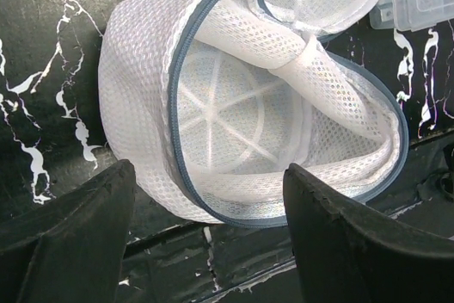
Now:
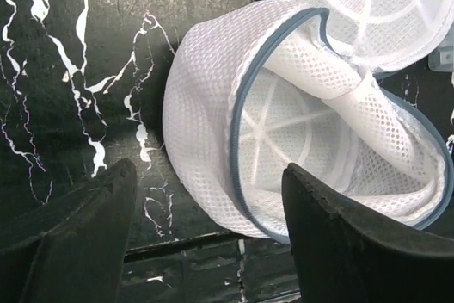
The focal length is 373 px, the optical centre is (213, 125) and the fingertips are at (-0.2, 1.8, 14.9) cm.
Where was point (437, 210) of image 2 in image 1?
[396, 168]
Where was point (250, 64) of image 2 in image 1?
[180, 37]
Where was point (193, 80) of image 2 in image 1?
[122, 63]
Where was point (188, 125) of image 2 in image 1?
[128, 115]
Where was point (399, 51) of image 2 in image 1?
[340, 11]
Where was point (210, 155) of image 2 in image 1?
[157, 144]
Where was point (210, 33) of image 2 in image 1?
[135, 9]
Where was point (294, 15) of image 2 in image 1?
out of view
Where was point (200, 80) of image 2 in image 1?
[130, 62]
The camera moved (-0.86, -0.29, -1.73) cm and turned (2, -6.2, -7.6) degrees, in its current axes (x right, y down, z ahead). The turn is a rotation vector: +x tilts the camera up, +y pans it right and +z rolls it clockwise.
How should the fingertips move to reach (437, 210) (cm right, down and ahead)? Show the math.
In image 1: (396, 168)
Lens distortion: small
With the camera's turn undone = (396, 168) rotated by (-2, 6.2, 7.6) degrees = (441, 213)
Parallax in x = 441 - 437 = 4 px, too small to triangulate
Depth by eye: about 21.4 cm
Right of the camera: about 13.0 cm
Down from the camera: about 4.9 cm
From the fingertips = (right, down, depth) - fingertips = (13.0, 4.9, 21.4) - (-0.2, 1.8, 14.9) = (13.2, 3.1, 6.5) cm
If I closed now, would that point be between the fingertips? no
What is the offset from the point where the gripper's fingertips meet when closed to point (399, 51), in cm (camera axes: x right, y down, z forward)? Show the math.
In image 1: (340, 11)
Lens distortion: small, but there's too little parallax to triangulate reliably
Depth by eye: about 27.9 cm
Right of the camera = (x - centre x) * depth / focal length = (399 - 213) * 27.9 / 373 = 13.9 cm
Down from the camera = (y - centre y) * depth / focal length = (51 - 125) * 27.9 / 373 = -5.5 cm
From the fingertips = (right, down, depth) - fingertips = (13.9, -5.5, 27.9) - (-0.2, 1.8, 14.9) = (14.1, -7.3, 13.0) cm
If I closed now, would that point be between the fingertips? no
